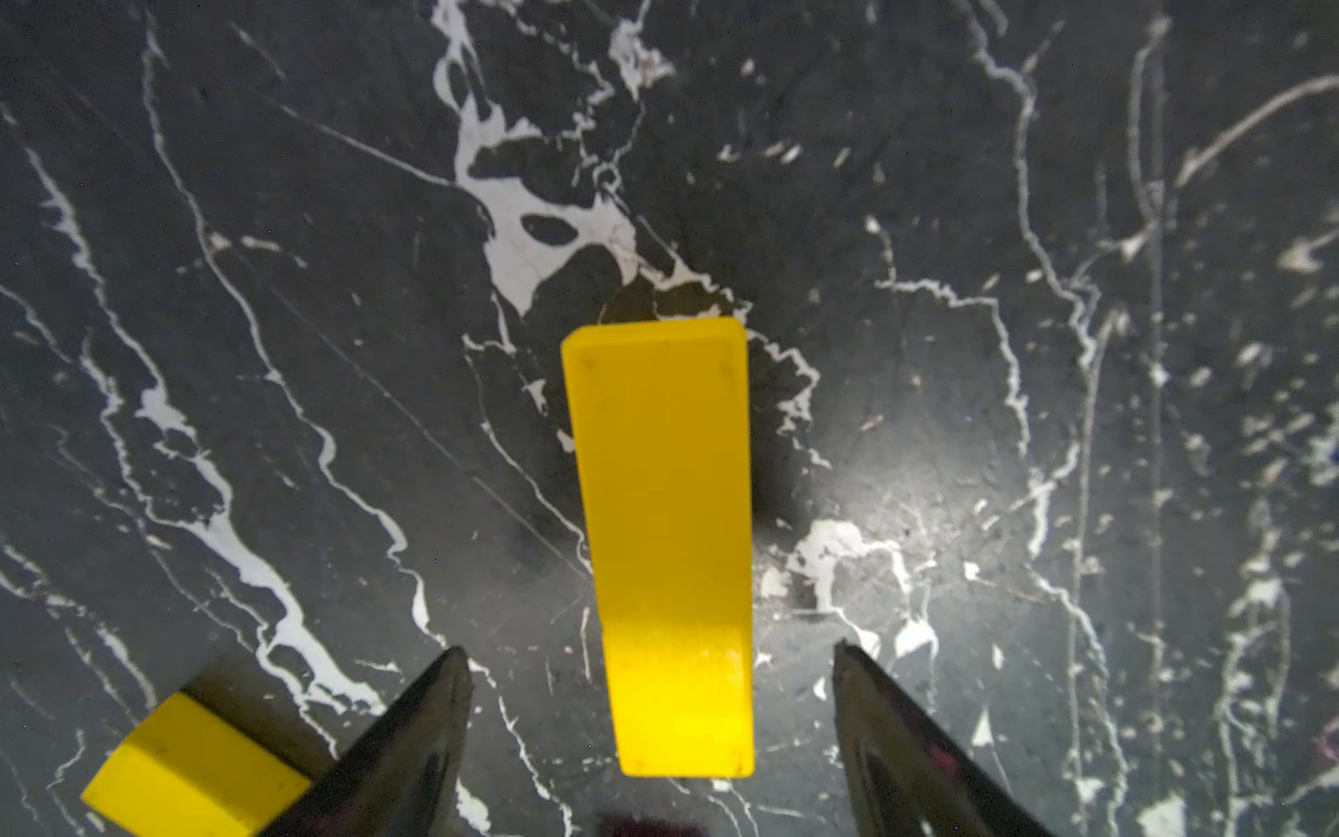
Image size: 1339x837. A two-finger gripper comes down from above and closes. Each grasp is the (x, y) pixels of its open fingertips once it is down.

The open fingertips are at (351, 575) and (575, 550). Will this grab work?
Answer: No

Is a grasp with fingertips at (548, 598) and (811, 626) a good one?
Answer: Yes

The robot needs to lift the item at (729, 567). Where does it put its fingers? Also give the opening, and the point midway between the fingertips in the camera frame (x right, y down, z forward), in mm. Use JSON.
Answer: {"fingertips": [[552, 554], [803, 545]], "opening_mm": 51, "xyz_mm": [4, 27, 96]}

